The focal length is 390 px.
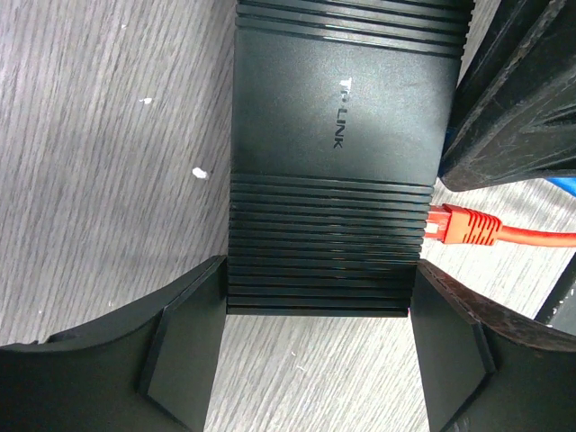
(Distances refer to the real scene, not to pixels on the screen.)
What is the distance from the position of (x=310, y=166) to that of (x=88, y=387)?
0.258 ft

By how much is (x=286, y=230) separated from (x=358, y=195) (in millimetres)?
25

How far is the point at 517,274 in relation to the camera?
0.187 meters

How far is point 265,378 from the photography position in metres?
0.179

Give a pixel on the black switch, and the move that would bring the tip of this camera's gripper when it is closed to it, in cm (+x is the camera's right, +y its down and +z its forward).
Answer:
(328,153), offset (0.2, -3.7, -3.2)

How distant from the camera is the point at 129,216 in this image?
14.4 centimetres

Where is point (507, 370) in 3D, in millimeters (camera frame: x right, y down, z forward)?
(38, 27, 64)

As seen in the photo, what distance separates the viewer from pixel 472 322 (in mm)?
80

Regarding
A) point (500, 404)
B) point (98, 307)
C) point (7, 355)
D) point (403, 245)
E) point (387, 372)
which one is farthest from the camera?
point (387, 372)

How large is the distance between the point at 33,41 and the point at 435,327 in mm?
144

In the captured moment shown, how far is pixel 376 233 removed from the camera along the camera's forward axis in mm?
126

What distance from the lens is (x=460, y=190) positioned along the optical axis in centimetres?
13.1

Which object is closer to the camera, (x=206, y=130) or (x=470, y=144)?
(x=470, y=144)

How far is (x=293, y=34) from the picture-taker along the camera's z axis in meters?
0.105

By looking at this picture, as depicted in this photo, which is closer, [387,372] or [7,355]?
[7,355]

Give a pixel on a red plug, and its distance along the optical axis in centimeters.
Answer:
(463, 224), 13.8 centimeters

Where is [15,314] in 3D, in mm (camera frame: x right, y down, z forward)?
(-98, 36, 149)

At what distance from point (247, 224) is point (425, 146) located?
0.060 metres

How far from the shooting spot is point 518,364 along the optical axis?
60 millimetres
